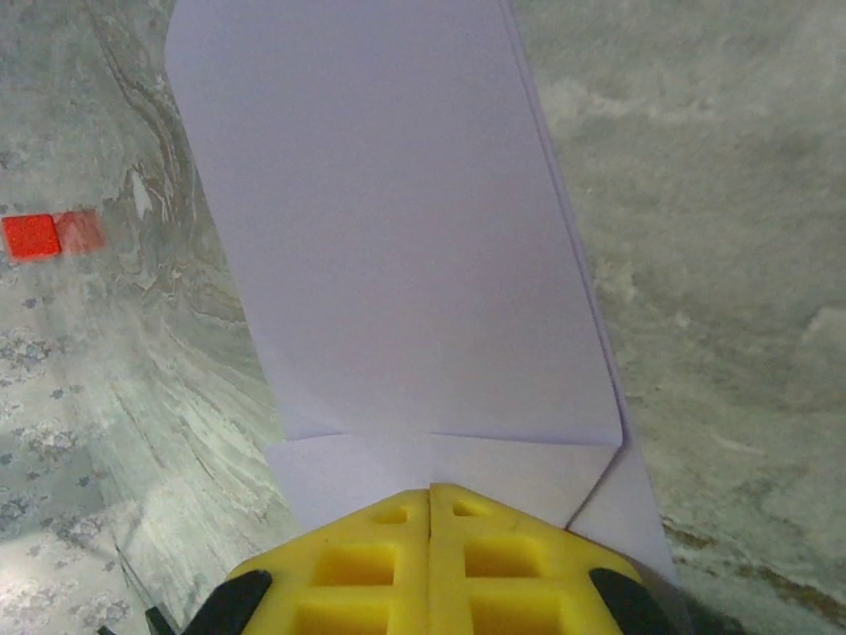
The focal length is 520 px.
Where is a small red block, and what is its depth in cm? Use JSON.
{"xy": [31, 234], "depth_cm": 37.6}
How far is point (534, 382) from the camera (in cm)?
7.2
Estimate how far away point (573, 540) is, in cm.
7.1
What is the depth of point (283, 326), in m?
0.129
